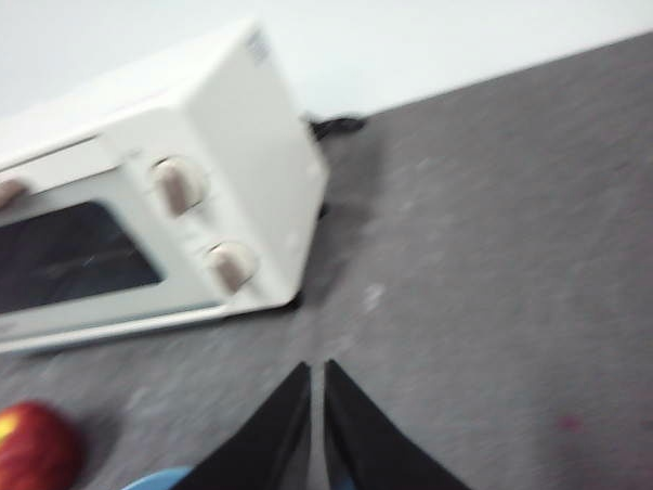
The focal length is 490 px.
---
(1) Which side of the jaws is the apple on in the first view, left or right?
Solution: left
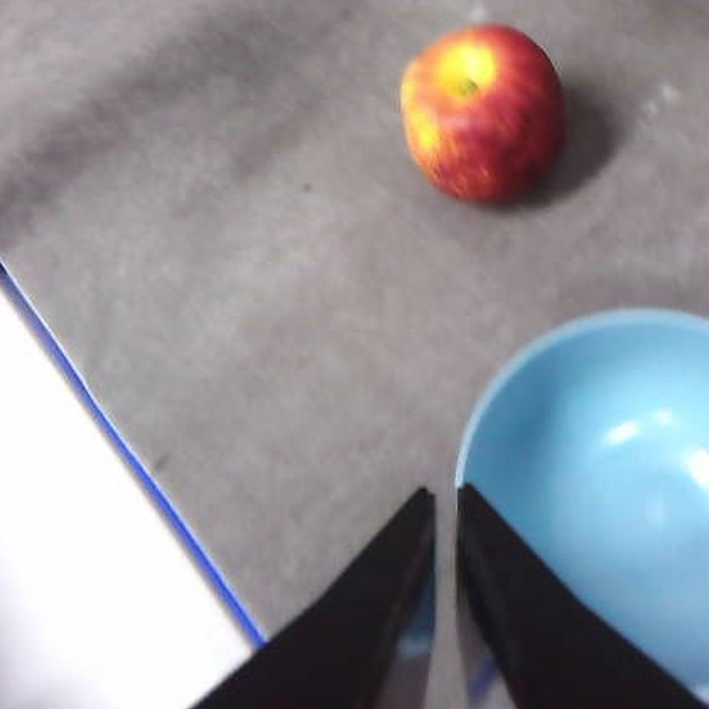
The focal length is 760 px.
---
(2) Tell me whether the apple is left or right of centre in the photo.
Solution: right
